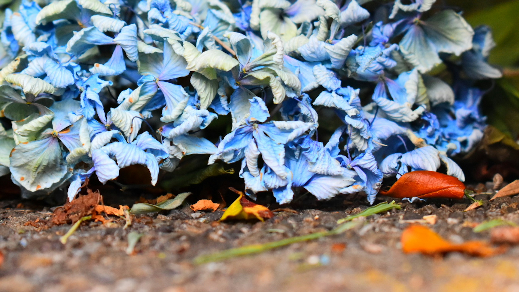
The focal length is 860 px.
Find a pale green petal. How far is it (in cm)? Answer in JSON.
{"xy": [38, 164], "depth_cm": 23.7}
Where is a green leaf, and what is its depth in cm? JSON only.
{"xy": [161, 206], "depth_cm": 24.3}
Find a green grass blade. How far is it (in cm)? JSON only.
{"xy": [270, 244], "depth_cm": 20.6}
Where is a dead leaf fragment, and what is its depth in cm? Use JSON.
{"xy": [439, 244], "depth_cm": 19.6}
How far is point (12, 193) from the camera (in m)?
0.267
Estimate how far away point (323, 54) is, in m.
0.243
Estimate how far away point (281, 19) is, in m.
0.257
